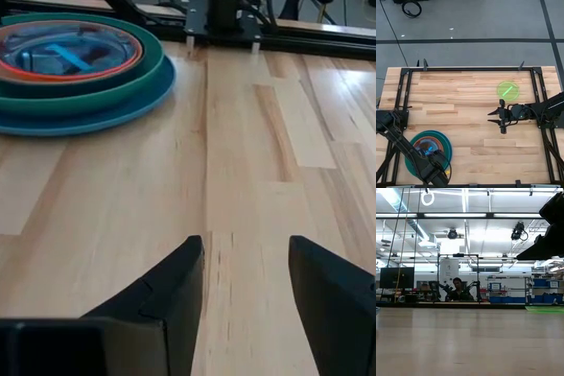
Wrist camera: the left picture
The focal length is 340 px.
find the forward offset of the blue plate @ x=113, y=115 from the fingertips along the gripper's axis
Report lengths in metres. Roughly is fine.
0.26 m
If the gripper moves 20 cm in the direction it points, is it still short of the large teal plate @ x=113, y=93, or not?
yes
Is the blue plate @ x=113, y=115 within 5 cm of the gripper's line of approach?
no
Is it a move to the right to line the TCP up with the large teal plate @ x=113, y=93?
no
